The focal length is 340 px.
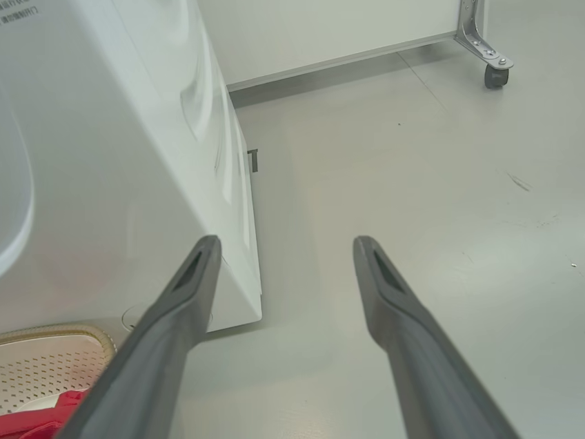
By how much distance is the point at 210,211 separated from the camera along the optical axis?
0.963ft

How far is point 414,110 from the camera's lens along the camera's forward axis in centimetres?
66.3

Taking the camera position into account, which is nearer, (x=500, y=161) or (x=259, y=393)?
(x=259, y=393)

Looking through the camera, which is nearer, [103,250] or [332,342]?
[103,250]

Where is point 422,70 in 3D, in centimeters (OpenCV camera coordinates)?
(27.0, -31.2, 75.2)

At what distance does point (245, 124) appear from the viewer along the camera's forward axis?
0.75 metres

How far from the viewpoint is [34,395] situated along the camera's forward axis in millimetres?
363

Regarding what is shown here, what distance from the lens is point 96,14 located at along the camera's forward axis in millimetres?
173

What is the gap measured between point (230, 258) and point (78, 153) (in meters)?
0.16

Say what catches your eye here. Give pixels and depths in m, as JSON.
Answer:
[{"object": "basket", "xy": [5, 375], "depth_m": 0.340}, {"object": "floor", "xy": [453, 173], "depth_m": 0.533}, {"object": "machine", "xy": [108, 139], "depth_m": 0.204}, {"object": "white panel", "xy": [316, 15], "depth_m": 0.652}, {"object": "caster", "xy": [497, 77], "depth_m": 0.646}]

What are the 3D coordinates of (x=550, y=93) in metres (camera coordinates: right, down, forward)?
(0.445, -0.218, 0.621)

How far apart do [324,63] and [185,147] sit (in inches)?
21.25

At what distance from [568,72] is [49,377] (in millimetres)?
939

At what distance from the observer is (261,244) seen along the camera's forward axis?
1.657 ft

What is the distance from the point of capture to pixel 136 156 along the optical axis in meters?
0.22

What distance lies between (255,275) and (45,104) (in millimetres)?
290

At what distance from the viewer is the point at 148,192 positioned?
0.23 m

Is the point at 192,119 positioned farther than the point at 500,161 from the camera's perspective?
No
